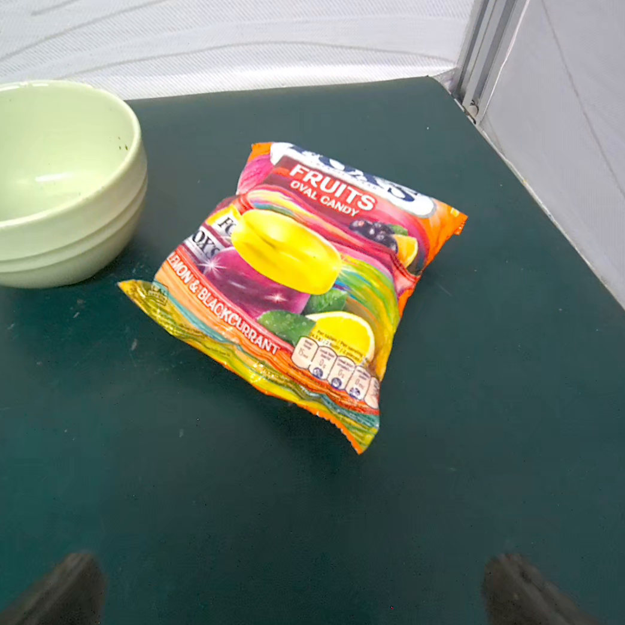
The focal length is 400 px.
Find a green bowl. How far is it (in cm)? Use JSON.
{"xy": [7, 180], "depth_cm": 23.6}
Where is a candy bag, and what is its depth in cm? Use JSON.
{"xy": [282, 290], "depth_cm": 18.3}
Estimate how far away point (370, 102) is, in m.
0.37
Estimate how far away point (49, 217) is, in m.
0.18
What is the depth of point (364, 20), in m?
0.37
